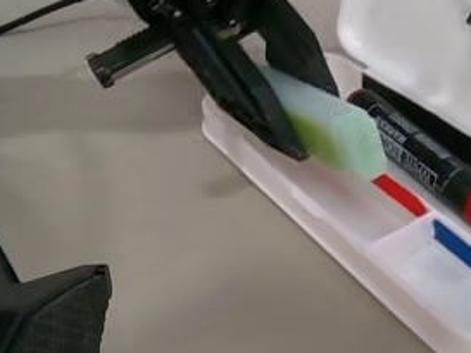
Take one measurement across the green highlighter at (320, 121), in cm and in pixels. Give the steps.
True size ≈ 2.2 cm
Opposite edges: (306, 150), (333, 96)
Apparent size = √((333 - 306)² + (150 - 96)²) = 60 px
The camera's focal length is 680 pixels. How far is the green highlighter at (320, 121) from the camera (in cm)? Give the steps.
Distance = focal length × true size / apparent size = 680 × 2.2 / 60 = 24.9 cm
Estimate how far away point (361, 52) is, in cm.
34.6
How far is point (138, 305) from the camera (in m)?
0.26
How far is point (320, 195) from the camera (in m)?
0.29
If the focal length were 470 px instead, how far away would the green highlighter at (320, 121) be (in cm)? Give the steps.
Distance = focal length × true size / apparent size = 470 × 2.2 / 60 = 17.2 cm
